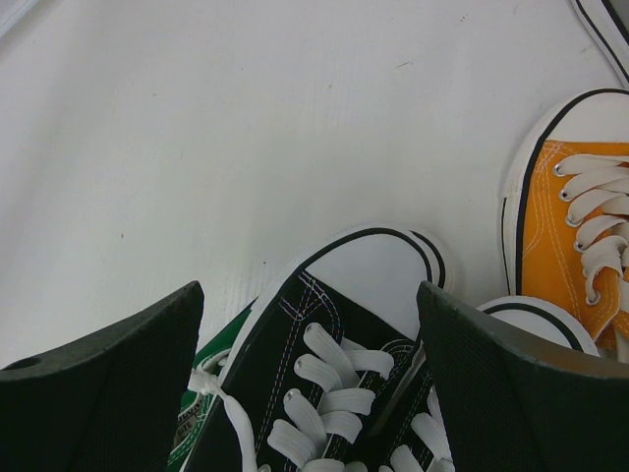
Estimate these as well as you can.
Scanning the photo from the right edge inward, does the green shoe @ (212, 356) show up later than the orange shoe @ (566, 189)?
yes

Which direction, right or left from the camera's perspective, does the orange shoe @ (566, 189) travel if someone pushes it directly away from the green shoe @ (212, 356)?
right

